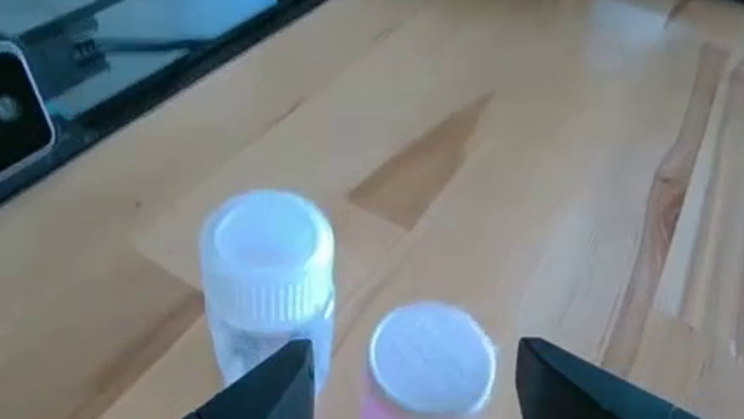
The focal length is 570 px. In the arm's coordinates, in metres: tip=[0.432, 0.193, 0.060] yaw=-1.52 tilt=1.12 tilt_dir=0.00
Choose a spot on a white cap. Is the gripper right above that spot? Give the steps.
White cap: at (421, 400)
Where the gripper would land: (422, 374)
Error right in the image ≈ 0.000 m
Error up in the image ≈ -0.006 m
Image right, in the arm's axes = (cos(yaw), sin(yaw)) = (cos(-1.52), sin(-1.52)) = (0.051, -0.999)
Image up, in the arm's axes = (-sin(yaw), cos(yaw)) = (0.999, 0.051)
Move = error right × image right + error up × image up = 0.000 × (0.051, -0.999) + (-0.006) × (0.999, 0.051) = (-0.006, 0.000) m
Goal = tip + move = (0.432, 0.193) + (-0.006, 0.000) = (0.426, 0.193) m
Distance to move = √((-0.006)² + 0.000²) = 0.006 m
Lined up (within 0.02 m)? 0.006 < 0.02, so yes
